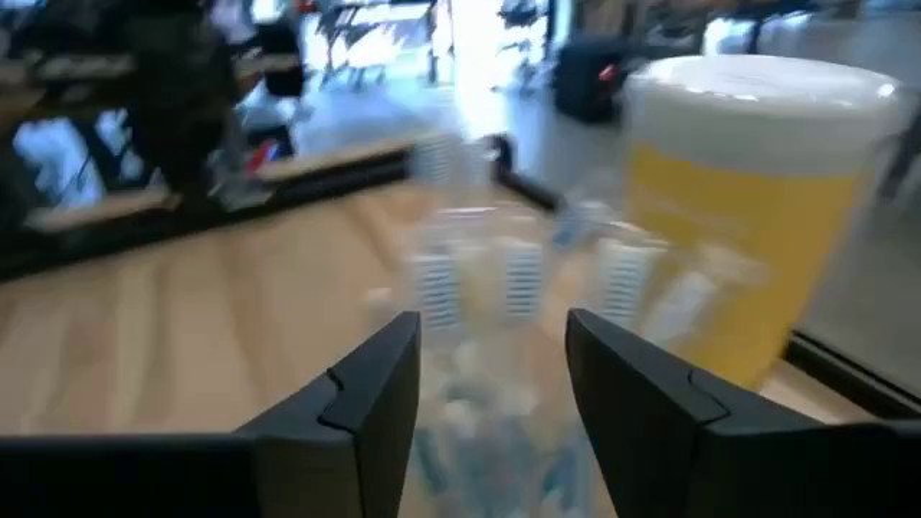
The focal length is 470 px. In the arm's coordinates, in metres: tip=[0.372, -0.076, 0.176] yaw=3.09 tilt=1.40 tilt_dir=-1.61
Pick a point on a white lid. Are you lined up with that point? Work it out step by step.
White lid: at (763, 114)
Where the gripper would land if lowered straight down: below the picture
Offset right in the picture ≈ 0.110 m
Offset up in the picture ≈ 0.099 m
Picture right, in the arm's axes = (cos(yaw), sin(yaw)) = (cos(3.09), sin(3.09)) = (-0.999, 0.052)
Picture up, in the arm's axes = (-sin(yaw), cos(yaw)) = (-0.052, -0.999)
Move = offset right · picture right + offset up · picture up = 0.110 · (-0.999, 0.052) + 0.099 · (-0.052, -0.999) = (-0.115, -0.093) m
New position = tip + move = (0.372, -0.076) + (-0.115, -0.093) = (0.257, -0.169) m
Length of the move = √((-0.115)² + (-0.093)²) = 0.148 m
Lined up (within 0.02 m)? 0.148 ≥ 0.02, so no
